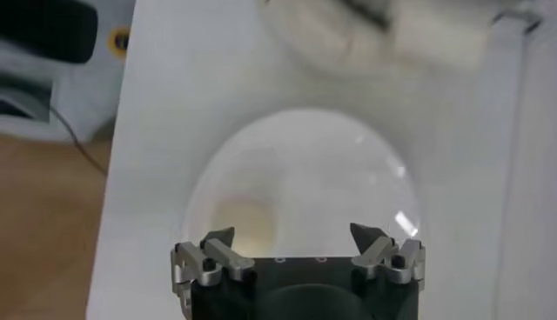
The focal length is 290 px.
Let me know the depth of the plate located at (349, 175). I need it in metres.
Looks like 0.398m.

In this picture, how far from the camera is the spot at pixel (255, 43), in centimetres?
The camera is 37.7cm from the spot at pixel (255, 43).

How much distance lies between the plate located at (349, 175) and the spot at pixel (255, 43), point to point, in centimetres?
Looks like 21.8cm.

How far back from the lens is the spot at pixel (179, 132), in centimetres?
Maybe 35.4cm.

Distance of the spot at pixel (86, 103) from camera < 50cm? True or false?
False

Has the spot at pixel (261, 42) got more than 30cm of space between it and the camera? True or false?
True

